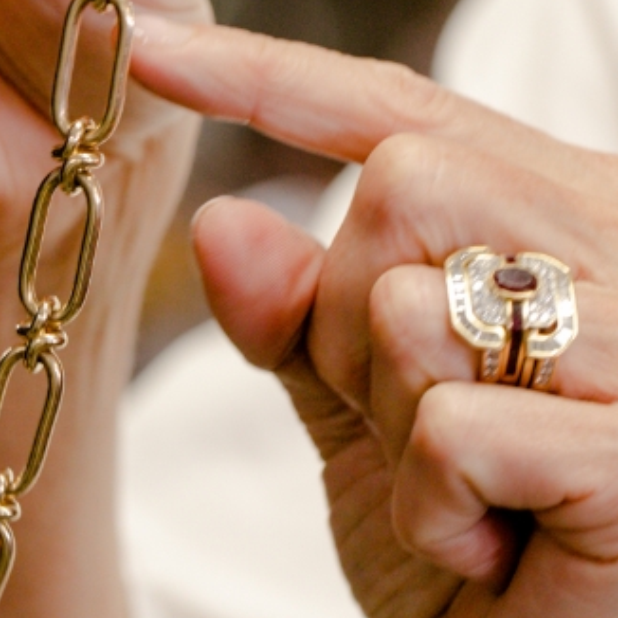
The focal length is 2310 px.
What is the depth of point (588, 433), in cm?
29.5
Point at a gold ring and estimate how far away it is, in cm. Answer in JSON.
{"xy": [512, 311], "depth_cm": 29.9}
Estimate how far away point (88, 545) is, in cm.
41.4
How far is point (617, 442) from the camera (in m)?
0.29
